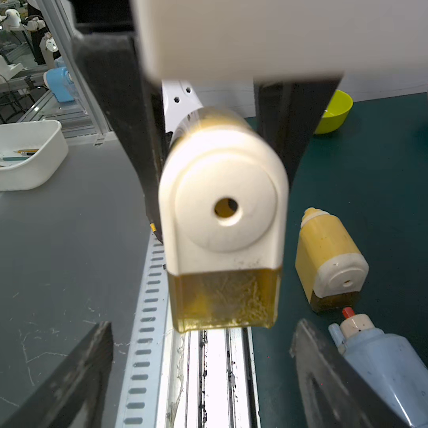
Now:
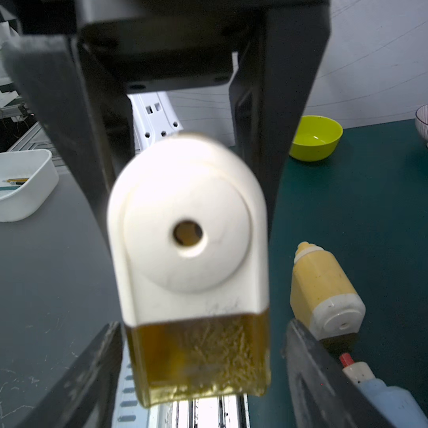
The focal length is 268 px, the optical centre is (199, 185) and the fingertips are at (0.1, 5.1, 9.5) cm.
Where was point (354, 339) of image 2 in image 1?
[356, 298]
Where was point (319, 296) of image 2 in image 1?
[324, 256]
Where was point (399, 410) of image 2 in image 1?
[396, 352]
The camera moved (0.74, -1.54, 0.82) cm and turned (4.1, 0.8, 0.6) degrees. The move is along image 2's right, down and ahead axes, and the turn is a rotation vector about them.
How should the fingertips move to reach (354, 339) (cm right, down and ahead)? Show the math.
Same point in image 1: (356, 298)
Lens distortion: small
Without the rotation = (356, 298) rotated by (-4.1, -0.8, -0.6) degrees = (357, 319)
Shift in y = 319 - 339 = -20 px
Pixels from centre = 319 - 185 = 134 px
Depth = (focal length * move down - pixels from centre * move ahead) / shift = (268 * (-1.54) - 134 * 0.82) / (-20) = (-412.72 - 109.88) / (-20) = -522.6 / (-20) = 26.1 cm
Right of the camera: about 15.1 cm
Down from the camera: about 14.1 cm
From the fingertips = (right, down, depth) - fingertips = (15.1, 14.1, 26.1) - (0.1, 5.1, 9.5) = (15.0, 9.0, 16.6) cm
If I closed now, would that point be between the fingertips? no
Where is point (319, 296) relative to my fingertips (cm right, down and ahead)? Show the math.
Same point in image 1: (324, 256)
Lens distortion: small, but non-square pixels can throw off triangulation
Depth by eye: about 25.1 cm
Right of the camera: about 11.2 cm
Down from the camera: about 9.8 cm
From the fingertips = (right, down, depth) - fingertips = (11.2, 9.8, 25.1) - (0.1, 5.1, 9.5) = (11.1, 4.7, 15.6) cm
If I closed now, would that point be between the fingertips? no
